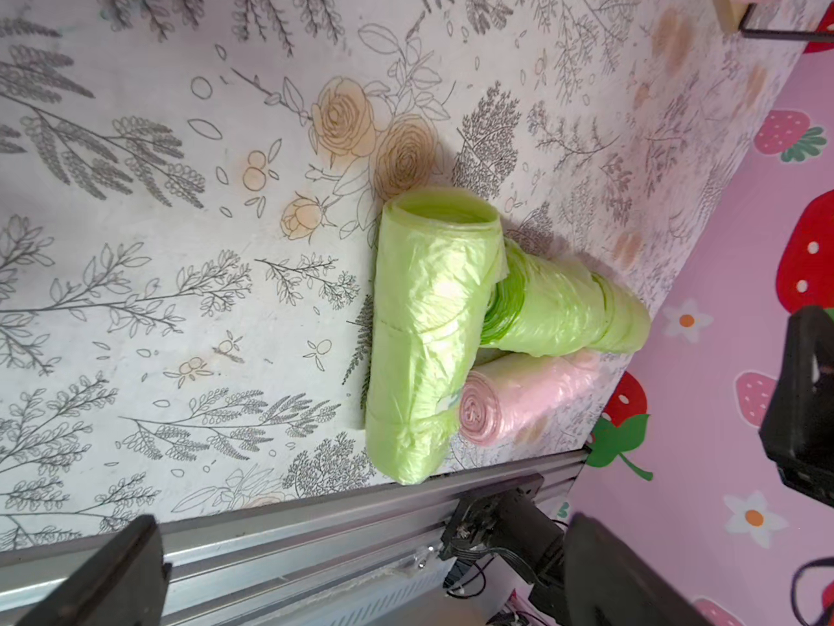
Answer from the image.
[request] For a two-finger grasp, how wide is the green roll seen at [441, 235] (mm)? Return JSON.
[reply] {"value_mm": 49}
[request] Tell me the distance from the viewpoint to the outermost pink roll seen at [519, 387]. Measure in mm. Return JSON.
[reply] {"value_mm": 302}
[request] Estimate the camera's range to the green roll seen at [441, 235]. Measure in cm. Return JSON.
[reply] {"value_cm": 17.3}
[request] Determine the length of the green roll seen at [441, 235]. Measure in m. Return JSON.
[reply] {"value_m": 0.143}
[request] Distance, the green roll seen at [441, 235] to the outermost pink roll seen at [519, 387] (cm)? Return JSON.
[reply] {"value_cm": 17.2}
